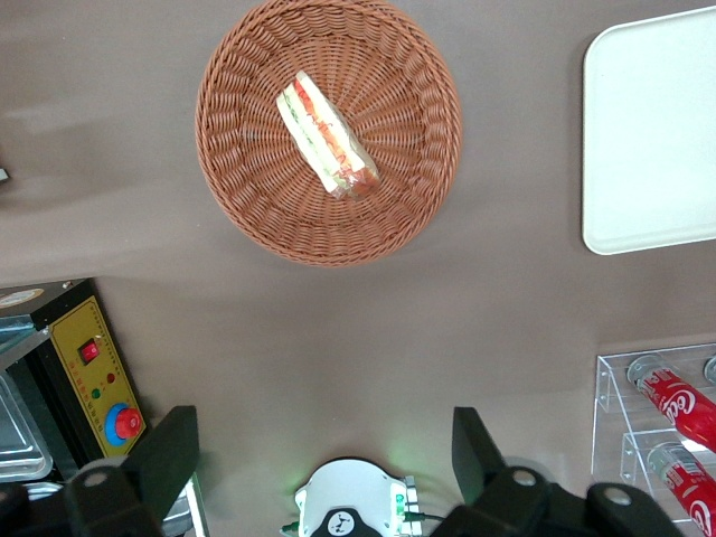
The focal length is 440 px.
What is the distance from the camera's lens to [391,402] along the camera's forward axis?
0.665 meters

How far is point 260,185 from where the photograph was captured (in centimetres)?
53.7

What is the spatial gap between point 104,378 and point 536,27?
0.701 meters

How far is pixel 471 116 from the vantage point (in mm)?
512

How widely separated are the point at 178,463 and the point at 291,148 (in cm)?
43.8

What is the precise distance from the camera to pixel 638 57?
0.483 m

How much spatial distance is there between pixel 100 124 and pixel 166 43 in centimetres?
13.1

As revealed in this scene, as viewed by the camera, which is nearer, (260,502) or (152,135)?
(152,135)

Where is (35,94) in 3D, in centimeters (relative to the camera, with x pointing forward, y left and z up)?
(51.8, 39.1, 21.6)

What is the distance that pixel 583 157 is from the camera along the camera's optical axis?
52.4 centimetres

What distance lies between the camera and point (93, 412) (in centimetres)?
56.9

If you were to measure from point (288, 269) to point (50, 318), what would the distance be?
290 millimetres

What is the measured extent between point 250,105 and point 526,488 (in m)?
0.500

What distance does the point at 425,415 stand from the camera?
0.673 meters

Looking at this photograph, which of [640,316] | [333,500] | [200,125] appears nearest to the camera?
[200,125]

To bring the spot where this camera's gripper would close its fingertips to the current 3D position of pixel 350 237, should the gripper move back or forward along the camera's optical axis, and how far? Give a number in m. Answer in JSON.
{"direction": "forward", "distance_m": 0.379}

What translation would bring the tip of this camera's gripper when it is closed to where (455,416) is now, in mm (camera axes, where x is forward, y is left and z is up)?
(-23, -43, 6)

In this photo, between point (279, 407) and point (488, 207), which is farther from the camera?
point (279, 407)

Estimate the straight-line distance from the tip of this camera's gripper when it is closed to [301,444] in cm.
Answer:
58.9

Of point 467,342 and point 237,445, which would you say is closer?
point 467,342

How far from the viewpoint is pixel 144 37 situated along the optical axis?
49.2cm

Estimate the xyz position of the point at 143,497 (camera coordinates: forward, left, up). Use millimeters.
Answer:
(112, 56, -58)

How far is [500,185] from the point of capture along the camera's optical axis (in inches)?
21.26

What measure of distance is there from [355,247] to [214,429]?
398 millimetres

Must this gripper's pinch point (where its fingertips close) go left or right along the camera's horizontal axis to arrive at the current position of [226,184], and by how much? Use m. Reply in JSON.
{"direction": "left", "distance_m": 0.145}

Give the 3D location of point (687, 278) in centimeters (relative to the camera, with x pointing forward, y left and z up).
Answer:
(57.7, -43.7, -0.5)

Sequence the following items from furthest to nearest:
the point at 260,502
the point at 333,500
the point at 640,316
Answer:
the point at 260,502, the point at 333,500, the point at 640,316
